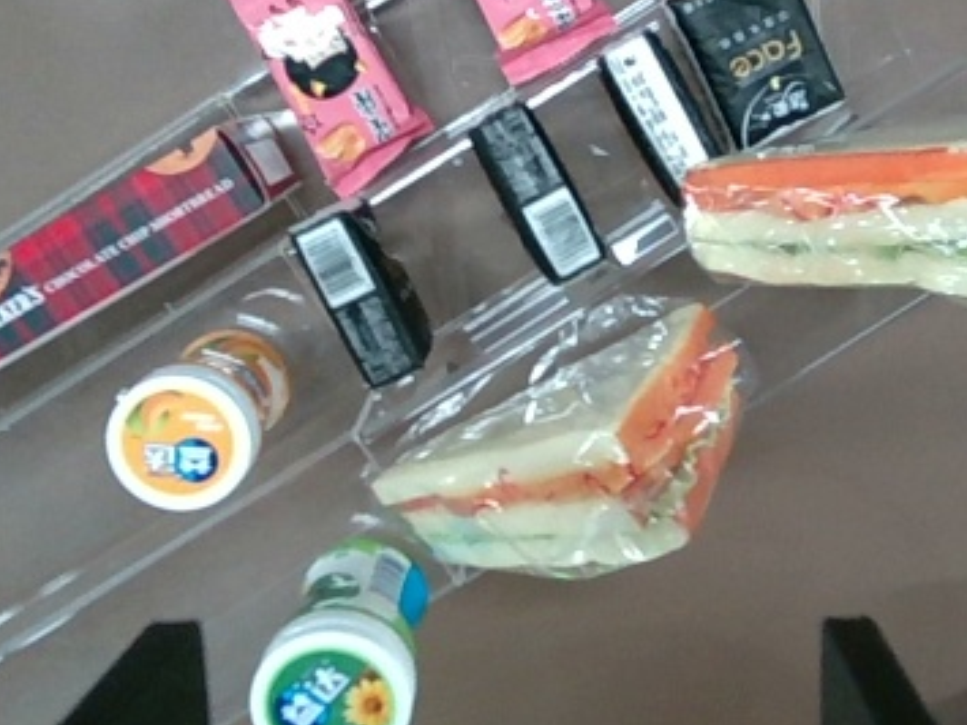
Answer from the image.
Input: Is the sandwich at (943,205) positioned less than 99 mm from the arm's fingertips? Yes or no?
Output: No.
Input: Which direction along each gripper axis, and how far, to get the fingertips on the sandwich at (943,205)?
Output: 123 mm right, 49 mm up, 193 mm forward.
